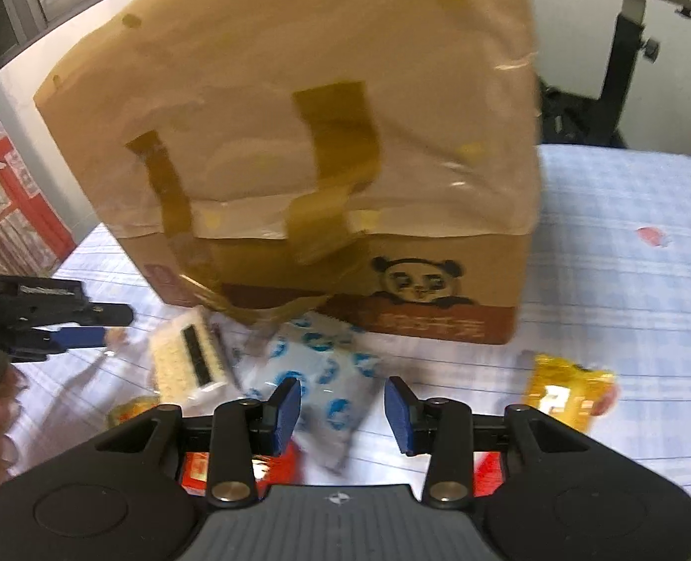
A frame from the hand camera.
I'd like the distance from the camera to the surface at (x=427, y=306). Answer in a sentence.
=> From where the picture was taken, the surface at (x=427, y=306) is about 19.9 cm away.
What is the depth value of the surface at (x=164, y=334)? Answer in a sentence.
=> In this image, the depth of the surface at (x=164, y=334) is roughly 24.4 cm.
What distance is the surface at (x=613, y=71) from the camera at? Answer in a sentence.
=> The distance from the camera to the surface at (x=613, y=71) is 57.7 cm.
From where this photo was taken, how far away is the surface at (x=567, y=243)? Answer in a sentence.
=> Looking through the camera, the surface at (x=567, y=243) is about 24.7 cm away.
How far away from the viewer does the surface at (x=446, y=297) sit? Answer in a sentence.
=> Measured from the camera, the surface at (x=446, y=297) is 18.9 cm away.
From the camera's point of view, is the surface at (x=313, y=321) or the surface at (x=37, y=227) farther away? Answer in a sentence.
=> Of the surface at (x=37, y=227) and the surface at (x=313, y=321), the camera is farther from the surface at (x=37, y=227).
